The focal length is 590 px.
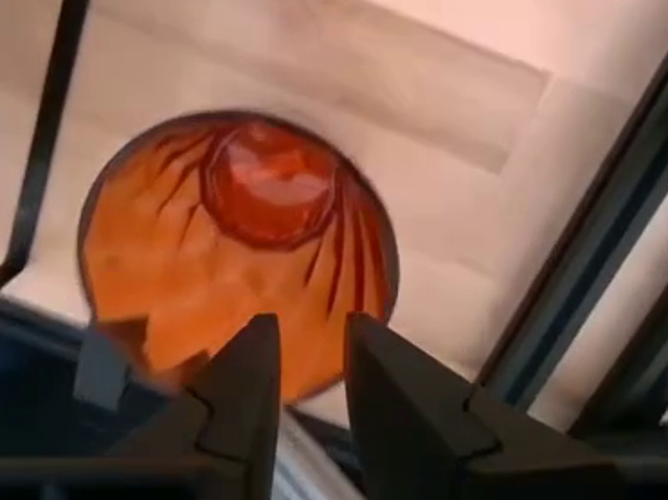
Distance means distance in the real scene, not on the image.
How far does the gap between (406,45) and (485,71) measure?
0.035m

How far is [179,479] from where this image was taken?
0.034 meters

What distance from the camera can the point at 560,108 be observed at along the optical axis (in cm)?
25.4

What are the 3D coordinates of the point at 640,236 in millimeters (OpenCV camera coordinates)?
(127, -6, 259)

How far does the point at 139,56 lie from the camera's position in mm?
244

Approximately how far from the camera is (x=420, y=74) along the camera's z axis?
0.248 m

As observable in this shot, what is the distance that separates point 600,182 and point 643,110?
0.033 meters

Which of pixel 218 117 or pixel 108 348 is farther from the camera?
pixel 108 348

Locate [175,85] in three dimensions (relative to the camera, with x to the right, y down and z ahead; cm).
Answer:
(-7.0, -7.3, 24.8)

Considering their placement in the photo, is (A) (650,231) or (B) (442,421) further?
(A) (650,231)

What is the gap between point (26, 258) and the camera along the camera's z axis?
0.278 meters

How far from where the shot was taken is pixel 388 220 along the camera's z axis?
0.873 feet

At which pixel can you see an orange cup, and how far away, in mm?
(238, 250), 255 mm

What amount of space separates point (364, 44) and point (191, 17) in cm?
7.4

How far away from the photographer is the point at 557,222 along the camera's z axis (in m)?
0.273

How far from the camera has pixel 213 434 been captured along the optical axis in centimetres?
6.1

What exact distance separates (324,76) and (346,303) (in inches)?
3.85

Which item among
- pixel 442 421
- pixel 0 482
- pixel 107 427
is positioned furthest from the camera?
pixel 107 427
